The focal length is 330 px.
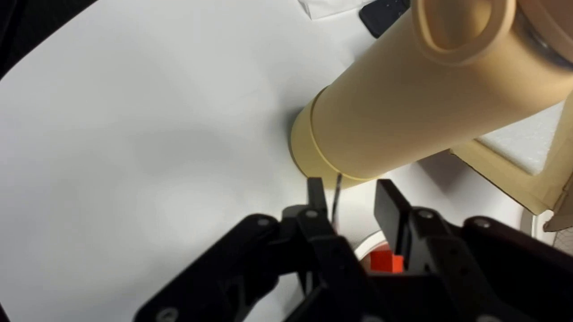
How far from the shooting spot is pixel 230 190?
283 mm

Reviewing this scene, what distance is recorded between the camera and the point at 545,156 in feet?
1.107

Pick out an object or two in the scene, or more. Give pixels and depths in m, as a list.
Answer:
- tall jar (416, 98): 0.181 m

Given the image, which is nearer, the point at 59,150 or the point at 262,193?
the point at 59,150

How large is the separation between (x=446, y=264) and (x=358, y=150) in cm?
15.7

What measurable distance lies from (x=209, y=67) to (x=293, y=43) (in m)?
0.101

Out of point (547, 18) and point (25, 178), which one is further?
point (25, 178)

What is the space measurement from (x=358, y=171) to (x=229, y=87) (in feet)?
0.471

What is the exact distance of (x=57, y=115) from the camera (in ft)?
0.808

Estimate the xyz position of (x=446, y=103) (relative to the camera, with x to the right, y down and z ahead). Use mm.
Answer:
(83, -31, 173)

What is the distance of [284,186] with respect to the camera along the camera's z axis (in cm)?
30.4

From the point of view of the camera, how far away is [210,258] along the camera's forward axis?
10.0 cm

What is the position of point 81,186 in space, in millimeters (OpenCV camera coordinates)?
(-151, 18, 239)

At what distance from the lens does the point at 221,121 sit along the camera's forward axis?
0.297 m

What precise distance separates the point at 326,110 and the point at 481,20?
0.129 m

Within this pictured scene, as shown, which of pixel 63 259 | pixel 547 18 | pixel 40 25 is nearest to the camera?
pixel 547 18

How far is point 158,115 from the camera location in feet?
0.906

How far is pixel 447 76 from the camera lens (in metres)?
0.160
